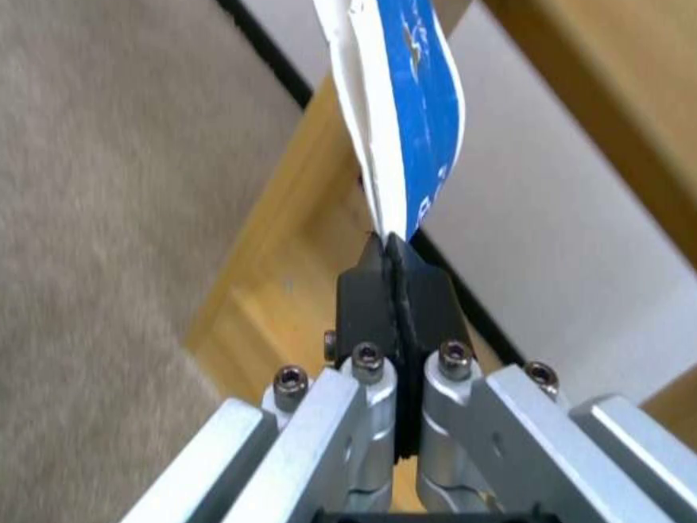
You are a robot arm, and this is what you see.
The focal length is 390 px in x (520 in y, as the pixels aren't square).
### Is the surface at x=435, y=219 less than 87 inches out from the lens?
yes

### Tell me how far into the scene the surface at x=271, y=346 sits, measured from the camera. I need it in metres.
about 0.453 metres

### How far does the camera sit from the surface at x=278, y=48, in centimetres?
about 108.5 centimetres

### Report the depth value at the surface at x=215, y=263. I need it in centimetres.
about 61.7 centimetres

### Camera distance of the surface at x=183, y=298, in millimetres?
about 549 millimetres

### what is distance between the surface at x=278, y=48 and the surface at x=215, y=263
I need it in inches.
about 25.6 inches

